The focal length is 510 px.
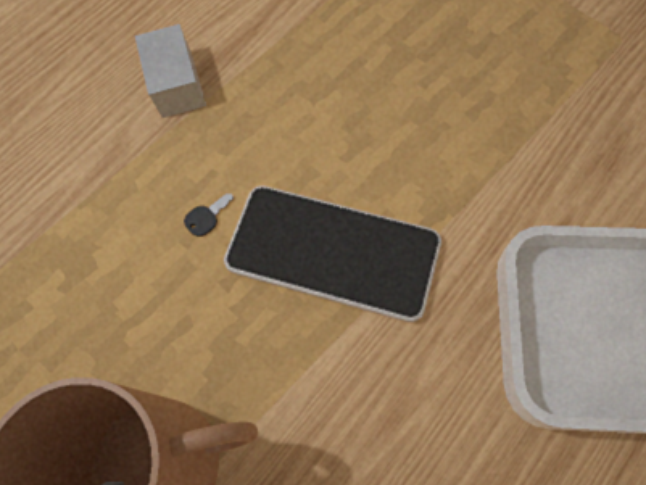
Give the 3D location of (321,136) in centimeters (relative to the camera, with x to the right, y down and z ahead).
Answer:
(-0.1, -8.6, 42.0)

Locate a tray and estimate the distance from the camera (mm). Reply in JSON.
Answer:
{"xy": [616, 332], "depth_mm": 343}

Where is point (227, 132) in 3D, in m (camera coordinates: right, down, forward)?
(-0.077, -0.089, 0.427)

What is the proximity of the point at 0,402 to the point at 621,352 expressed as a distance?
0.423m

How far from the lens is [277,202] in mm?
391

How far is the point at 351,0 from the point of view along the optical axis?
47.2 cm

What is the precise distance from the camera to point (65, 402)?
27.1 cm

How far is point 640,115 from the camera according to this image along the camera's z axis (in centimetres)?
41.0

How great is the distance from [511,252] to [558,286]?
0.045 meters

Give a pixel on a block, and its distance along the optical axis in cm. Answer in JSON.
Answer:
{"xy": [169, 71], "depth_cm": 41.5}

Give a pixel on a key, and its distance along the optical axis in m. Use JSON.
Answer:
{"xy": [205, 216], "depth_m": 0.395}

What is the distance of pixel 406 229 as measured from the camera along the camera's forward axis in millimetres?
376

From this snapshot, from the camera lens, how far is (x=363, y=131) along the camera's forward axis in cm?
42.0

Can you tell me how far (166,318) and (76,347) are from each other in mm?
65

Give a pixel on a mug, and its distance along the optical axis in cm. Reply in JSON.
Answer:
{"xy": [94, 450], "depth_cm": 33.2}

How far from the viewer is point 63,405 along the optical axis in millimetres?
273

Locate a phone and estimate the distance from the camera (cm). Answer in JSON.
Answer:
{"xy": [335, 253], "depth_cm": 37.2}

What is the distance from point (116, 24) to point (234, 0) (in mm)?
107

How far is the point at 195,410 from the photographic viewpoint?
13.43 inches
